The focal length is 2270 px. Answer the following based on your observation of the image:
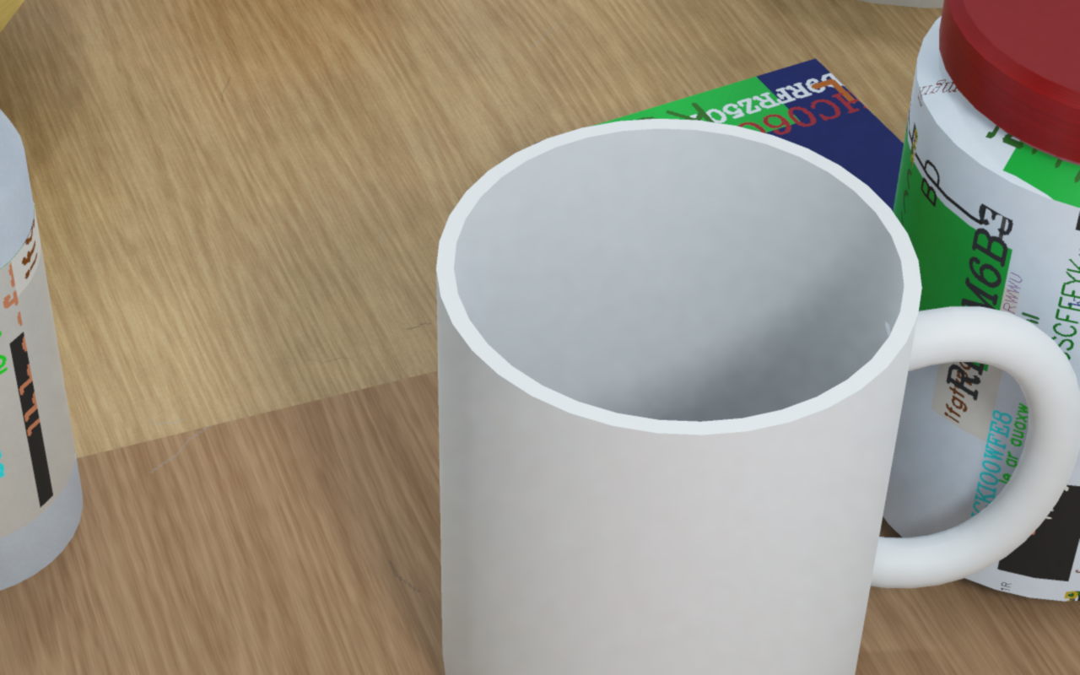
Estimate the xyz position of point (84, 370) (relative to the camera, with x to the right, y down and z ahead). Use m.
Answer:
(-0.105, 0.008, 0.525)

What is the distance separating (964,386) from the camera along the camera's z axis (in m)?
0.44

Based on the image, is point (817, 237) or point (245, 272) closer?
point (817, 237)

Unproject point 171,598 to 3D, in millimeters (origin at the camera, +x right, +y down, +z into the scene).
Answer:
(-76, 54, 471)

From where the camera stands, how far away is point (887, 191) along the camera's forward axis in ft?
1.75

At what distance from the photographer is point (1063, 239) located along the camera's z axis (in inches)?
16.01

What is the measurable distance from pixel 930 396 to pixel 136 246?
0.21 meters

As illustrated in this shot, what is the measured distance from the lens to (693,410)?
47.0cm

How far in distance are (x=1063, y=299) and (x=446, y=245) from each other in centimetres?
11.4

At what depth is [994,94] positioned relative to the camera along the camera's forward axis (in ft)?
1.33

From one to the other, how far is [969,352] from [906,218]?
1.77 inches

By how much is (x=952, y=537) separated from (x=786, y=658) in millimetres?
54

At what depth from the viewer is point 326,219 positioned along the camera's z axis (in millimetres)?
567

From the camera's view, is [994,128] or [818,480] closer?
[818,480]

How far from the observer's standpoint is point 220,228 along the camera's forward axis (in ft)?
1.85

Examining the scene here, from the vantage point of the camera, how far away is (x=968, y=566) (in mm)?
444

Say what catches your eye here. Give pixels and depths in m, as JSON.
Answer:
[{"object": "mug", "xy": [696, 331], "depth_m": 0.456}]
